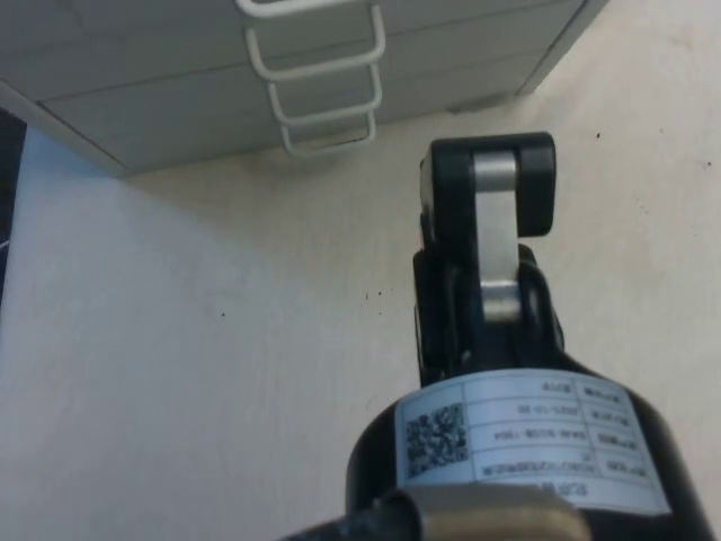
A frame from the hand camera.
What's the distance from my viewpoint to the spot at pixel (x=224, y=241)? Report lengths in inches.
21.8 inches, roughly.
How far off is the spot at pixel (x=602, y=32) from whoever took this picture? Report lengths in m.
0.567 metres from the camera.
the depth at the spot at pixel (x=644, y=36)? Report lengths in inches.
About 22.3 inches.
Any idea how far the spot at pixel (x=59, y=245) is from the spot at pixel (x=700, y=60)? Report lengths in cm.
54.2 centimetres
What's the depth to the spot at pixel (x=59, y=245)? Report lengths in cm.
I'd say 55.3 centimetres.
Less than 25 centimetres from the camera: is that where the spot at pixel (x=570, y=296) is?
No
